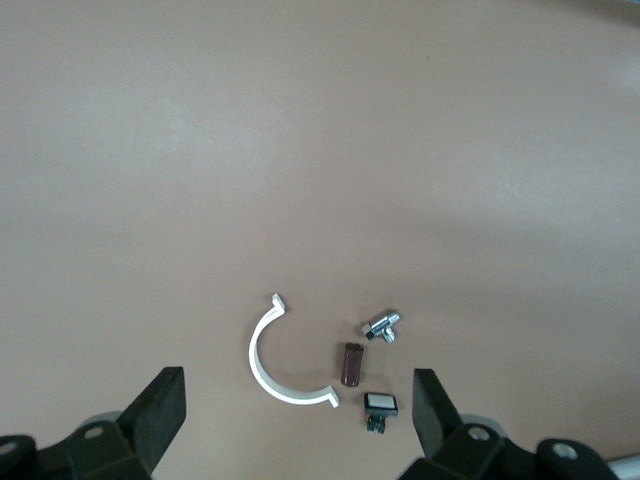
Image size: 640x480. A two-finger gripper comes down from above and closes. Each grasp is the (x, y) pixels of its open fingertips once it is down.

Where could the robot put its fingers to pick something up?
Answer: [[374, 312], [393, 342]]

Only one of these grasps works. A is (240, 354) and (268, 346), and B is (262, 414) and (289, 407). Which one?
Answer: A

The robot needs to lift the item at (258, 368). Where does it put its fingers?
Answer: [[253, 379], [275, 370]]

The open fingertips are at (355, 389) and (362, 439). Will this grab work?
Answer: No

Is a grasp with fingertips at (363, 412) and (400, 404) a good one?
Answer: Yes

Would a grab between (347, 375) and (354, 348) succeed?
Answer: No

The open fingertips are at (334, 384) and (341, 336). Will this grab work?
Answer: No

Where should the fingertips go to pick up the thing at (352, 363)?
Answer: [[336, 360], [366, 363]]

